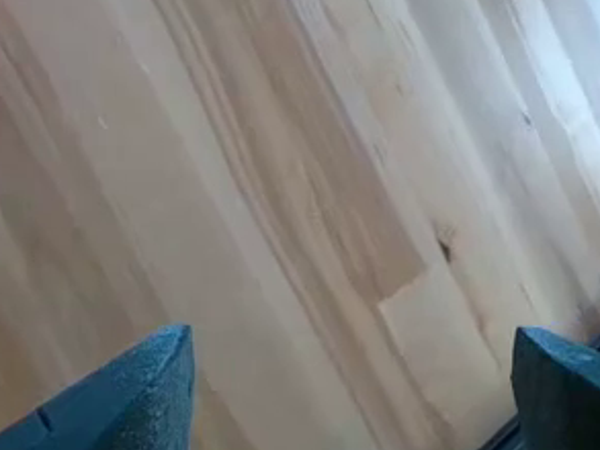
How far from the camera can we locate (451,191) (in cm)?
32.0

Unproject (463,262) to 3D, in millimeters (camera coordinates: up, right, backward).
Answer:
(-18, 79, -320)

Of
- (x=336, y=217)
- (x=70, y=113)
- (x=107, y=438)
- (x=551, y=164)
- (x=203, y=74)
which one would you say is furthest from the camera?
(x=551, y=164)

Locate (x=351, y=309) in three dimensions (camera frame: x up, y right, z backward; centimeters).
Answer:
(-3.7, 2.2, -29.0)

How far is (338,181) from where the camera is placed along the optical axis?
29.3cm

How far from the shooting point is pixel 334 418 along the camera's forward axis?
28.1 centimetres

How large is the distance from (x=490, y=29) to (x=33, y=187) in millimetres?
235

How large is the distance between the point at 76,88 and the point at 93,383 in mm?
187

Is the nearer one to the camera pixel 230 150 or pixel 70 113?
pixel 70 113

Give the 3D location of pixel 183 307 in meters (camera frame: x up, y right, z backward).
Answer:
(-0.032, -0.045, -0.257)

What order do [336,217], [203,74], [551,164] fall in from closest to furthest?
[203,74] < [336,217] < [551,164]

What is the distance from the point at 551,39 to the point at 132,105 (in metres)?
0.233

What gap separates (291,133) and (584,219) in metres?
0.177

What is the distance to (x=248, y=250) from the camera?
0.271 meters

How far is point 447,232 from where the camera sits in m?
0.317

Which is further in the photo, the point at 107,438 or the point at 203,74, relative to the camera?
the point at 203,74

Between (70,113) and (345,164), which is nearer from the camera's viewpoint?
(70,113)

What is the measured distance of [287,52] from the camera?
0.288 metres

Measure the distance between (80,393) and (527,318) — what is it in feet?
0.958

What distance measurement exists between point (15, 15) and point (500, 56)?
230 millimetres

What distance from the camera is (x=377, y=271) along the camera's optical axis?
0.298 meters

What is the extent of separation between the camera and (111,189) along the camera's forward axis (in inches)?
9.82

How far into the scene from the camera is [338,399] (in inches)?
11.13
